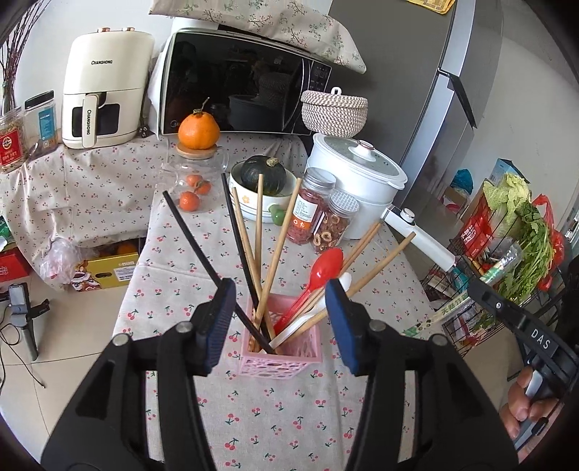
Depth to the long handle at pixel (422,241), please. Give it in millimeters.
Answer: ~410 mm
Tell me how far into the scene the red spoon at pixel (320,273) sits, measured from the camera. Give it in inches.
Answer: ~8.6 in
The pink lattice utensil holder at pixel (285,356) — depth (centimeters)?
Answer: ~17.9 cm
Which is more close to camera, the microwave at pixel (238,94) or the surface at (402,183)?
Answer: The surface at (402,183)
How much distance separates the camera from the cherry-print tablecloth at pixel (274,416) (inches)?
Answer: ~7.8 in
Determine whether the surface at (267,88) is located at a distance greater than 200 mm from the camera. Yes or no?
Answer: Yes
